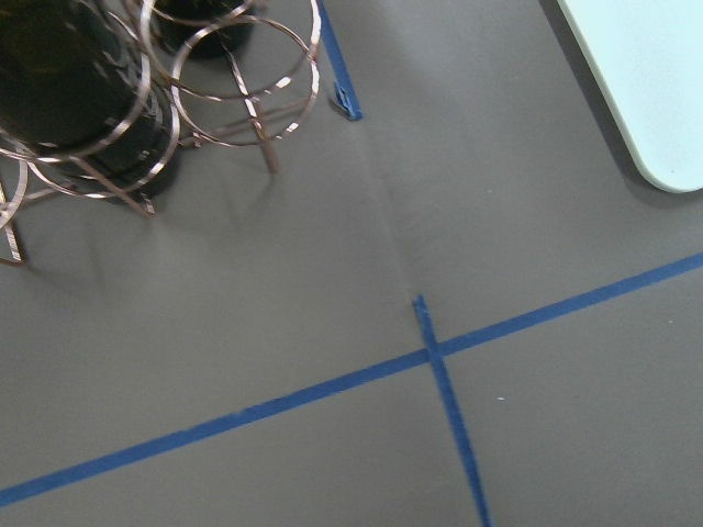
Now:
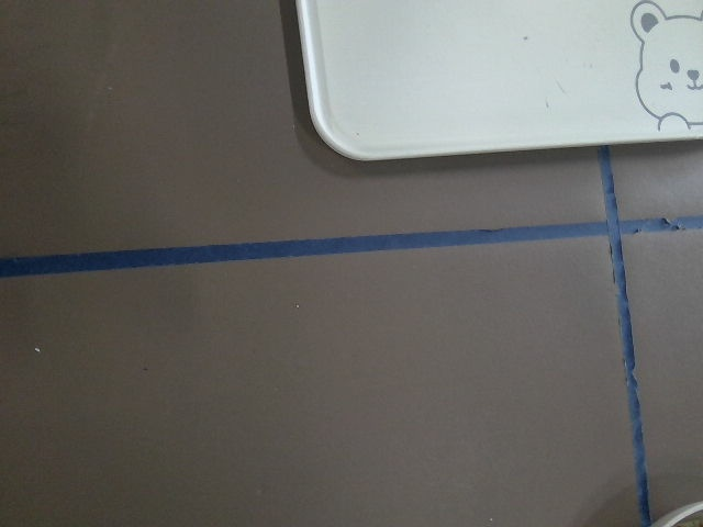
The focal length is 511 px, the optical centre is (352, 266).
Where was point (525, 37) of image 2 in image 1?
out of view
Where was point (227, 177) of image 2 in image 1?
[589, 233]
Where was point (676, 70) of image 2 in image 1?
out of view
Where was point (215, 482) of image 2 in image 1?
[654, 475]
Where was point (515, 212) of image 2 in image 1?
out of view
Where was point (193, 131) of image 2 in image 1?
[555, 205]
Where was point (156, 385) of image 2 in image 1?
[589, 407]
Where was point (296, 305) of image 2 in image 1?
[669, 321]
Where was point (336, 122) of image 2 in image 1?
[655, 167]
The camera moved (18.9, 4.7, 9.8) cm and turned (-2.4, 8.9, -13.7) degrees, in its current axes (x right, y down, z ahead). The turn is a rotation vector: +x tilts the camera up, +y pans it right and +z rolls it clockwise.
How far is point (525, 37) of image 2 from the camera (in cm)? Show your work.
Same point in image 1: out of view, so can't triangulate
Depth: about 35.7 cm
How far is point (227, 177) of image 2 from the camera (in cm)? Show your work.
Same point in image 1: (589, 233)
Lens distortion: small
Corrected for the turn = (589, 233) rotated by (2.4, -8.9, 13.7) degrees = (503, 259)
Disparity in x = 503 - 227 = 276 px
Pixels from centre = 503 - 352 = 151 px
Depth = (focal length * move right - pixels from centre * move ahead) / disparity = (511 * 18.9 - 151 * 9.8) / 276 = (9657.9 - 1479.8) / 276 = 8178.1 / 276 = 29.6 cm
